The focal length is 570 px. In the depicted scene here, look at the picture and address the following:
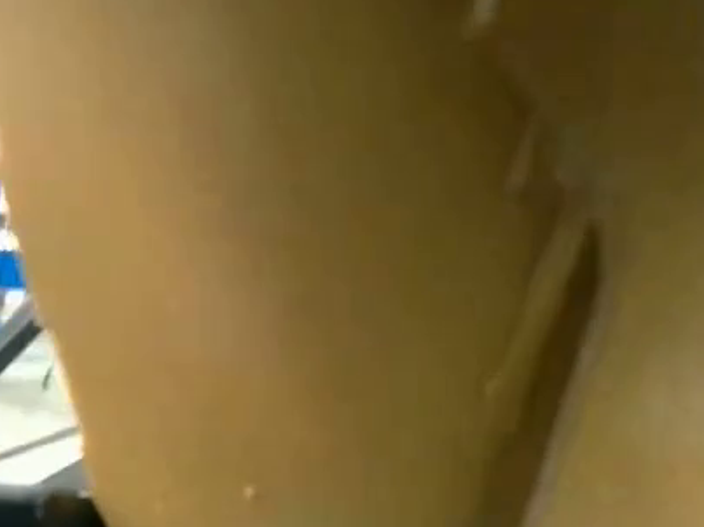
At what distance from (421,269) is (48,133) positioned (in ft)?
0.120

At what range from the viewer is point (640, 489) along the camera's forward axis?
0.052 metres

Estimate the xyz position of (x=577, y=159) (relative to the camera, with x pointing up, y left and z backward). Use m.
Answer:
(0.008, -0.018, -0.048)

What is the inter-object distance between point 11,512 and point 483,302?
0.040m

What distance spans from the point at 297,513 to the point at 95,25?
0.162 feet

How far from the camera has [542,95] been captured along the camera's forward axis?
47mm

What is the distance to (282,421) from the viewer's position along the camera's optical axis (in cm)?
5.4

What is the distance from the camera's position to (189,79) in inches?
1.90

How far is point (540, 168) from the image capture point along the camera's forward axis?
0.048 metres

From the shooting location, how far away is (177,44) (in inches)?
1.87

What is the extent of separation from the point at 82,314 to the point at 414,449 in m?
0.035

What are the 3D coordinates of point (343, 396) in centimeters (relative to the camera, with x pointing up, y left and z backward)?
(-1.3, 0.1, -5.4)

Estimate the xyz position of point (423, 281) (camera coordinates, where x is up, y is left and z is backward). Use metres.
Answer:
(-0.002, -0.006, -0.051)

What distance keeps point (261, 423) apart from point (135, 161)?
27mm

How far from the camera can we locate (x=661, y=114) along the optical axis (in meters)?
0.046

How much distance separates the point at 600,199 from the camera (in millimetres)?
48

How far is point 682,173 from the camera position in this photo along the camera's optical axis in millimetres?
46
